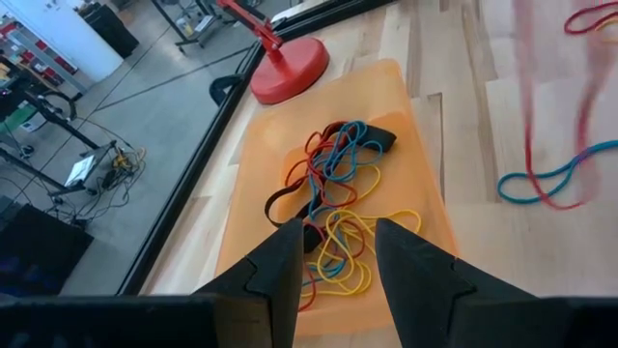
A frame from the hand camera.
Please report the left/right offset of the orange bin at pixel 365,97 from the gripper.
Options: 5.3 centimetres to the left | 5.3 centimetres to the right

5.3 centimetres to the right

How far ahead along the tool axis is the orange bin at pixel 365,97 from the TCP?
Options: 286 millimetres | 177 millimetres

286 millimetres

